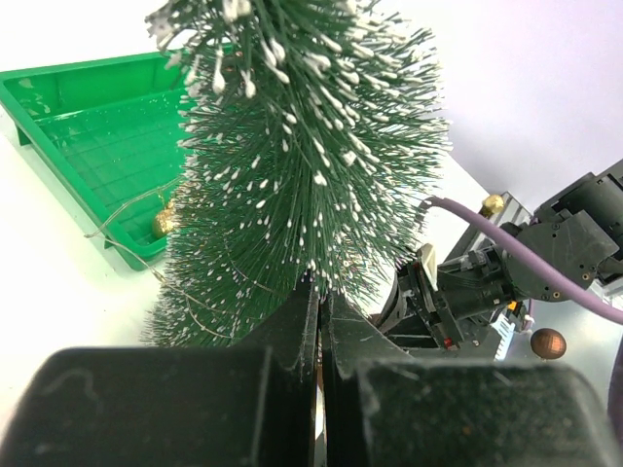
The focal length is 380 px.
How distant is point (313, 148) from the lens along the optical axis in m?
0.105

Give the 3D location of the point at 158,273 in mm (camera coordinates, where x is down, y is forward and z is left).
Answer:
(40, 377, 157)

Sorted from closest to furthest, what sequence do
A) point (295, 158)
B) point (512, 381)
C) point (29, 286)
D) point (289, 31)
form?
point (512, 381)
point (289, 31)
point (295, 158)
point (29, 286)

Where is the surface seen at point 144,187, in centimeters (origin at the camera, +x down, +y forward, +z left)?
(-5.5, 44.1, 20.0)

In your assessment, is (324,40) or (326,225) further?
(326,225)

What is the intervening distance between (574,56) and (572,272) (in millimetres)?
598

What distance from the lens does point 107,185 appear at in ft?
1.381

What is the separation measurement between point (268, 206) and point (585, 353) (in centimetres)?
75.5

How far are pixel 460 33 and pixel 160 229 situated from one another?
69.8 cm

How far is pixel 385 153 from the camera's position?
11.8 centimetres

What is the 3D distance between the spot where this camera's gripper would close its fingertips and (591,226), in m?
0.220

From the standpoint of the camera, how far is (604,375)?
25.59 inches

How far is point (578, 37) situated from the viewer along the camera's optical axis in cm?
64.9

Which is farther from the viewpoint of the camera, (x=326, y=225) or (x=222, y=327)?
(x=222, y=327)

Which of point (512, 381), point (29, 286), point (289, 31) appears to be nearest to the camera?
point (512, 381)

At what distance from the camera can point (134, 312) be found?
1.191 feet

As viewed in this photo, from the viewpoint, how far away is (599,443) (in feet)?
0.102

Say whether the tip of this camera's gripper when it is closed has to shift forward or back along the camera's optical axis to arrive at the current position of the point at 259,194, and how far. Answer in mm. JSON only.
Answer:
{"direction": "back", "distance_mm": 20}

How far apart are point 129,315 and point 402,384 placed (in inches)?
15.06

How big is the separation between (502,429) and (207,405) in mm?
24

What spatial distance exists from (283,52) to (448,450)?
3.39 inches

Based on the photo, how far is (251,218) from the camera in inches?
5.42

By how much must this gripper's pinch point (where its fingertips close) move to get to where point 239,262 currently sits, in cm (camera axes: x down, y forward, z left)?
(-0.8, 0.2, 3.1)

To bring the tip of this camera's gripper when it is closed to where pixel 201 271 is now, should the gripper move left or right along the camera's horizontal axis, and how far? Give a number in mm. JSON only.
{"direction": "left", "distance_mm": 52}

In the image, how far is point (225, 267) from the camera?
0.157m

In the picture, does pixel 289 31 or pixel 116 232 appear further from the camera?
pixel 116 232

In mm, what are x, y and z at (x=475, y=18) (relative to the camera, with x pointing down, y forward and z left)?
(-416, 727, -307)
